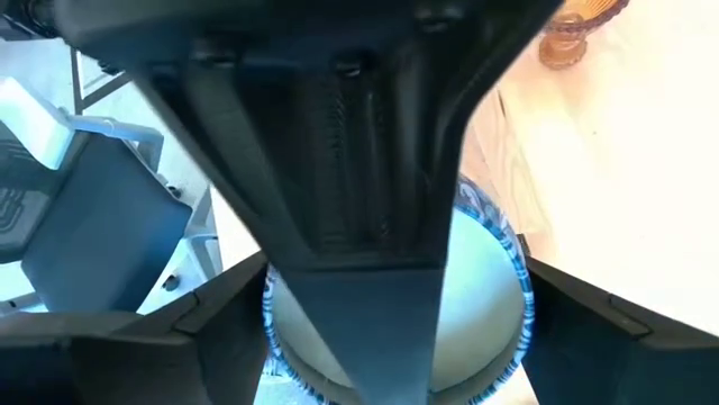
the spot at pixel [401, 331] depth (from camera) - 6.4 cm
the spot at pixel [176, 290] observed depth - 152.8 cm
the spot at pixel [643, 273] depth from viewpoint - 28.9 cm
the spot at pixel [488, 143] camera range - 34.9 cm
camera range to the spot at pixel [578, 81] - 32.5 cm
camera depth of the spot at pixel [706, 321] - 27.1 cm
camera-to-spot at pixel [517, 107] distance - 34.3 cm
